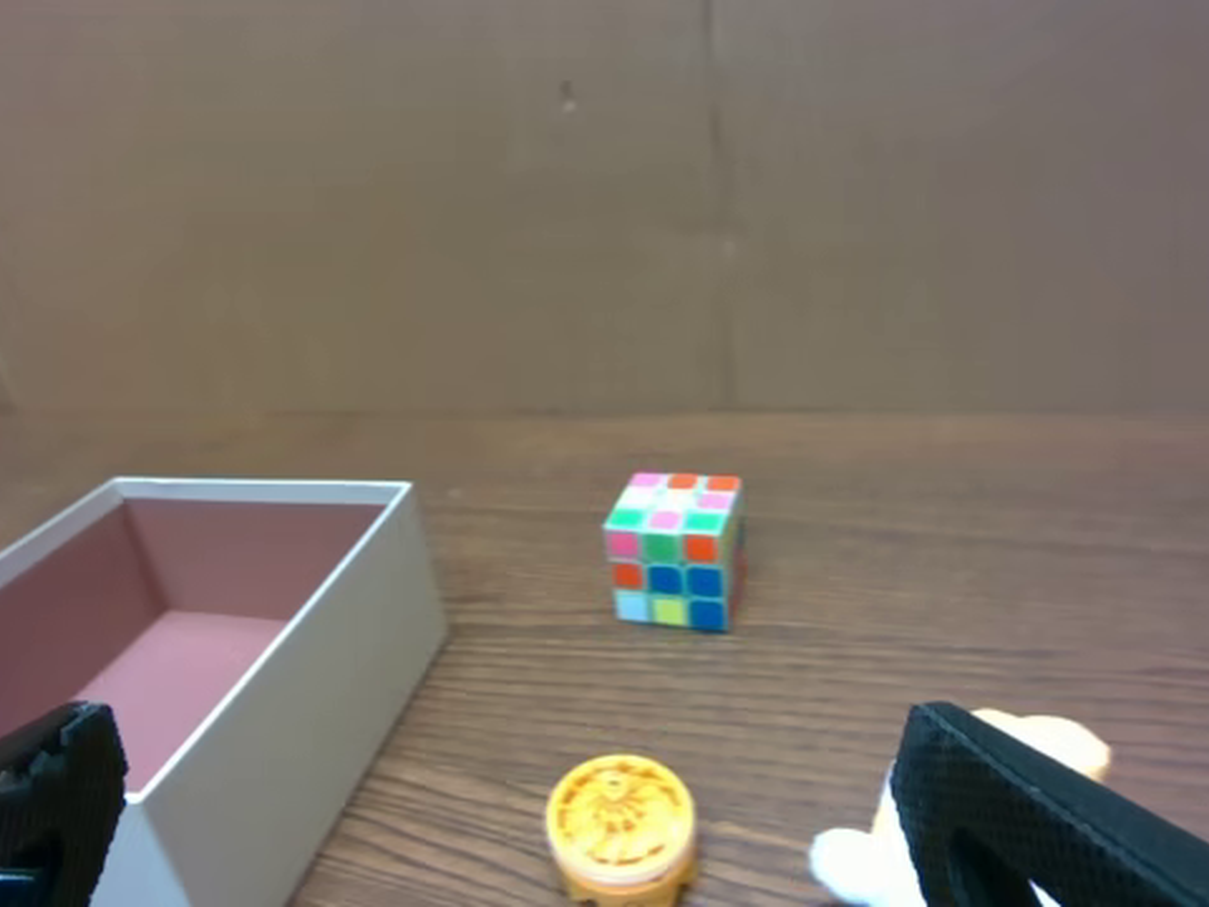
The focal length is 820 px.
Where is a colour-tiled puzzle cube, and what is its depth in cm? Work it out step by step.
Pixel: (676, 558)
Edges: (675, 474), (675, 623)
Span in the image = 623 - 474 = 149 px
Physical span ≈ 7.4 cm
Distance from the camera = focal length * physical span / span in the image = 820 * 7.4 / 149 = 40.7 cm
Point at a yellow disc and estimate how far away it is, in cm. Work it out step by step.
Pixel: (620, 810)
Edges: (547, 821), (693, 821)
Span in the image = 693 - 547 = 146 px
Physical span ≈ 5.0 cm
Distance from the camera = focal length * physical span / span in the image = 820 * 5.0 / 146 = 28.1 cm
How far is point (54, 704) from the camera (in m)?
0.421
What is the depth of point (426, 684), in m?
0.397
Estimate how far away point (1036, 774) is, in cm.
7.2
